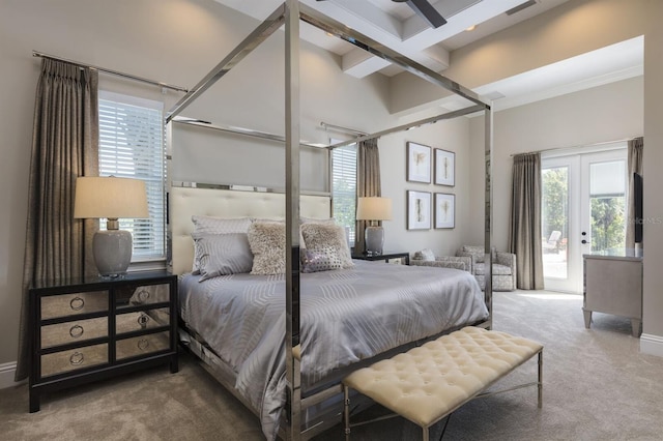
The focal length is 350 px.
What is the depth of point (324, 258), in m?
2.898
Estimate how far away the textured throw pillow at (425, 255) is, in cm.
523.0
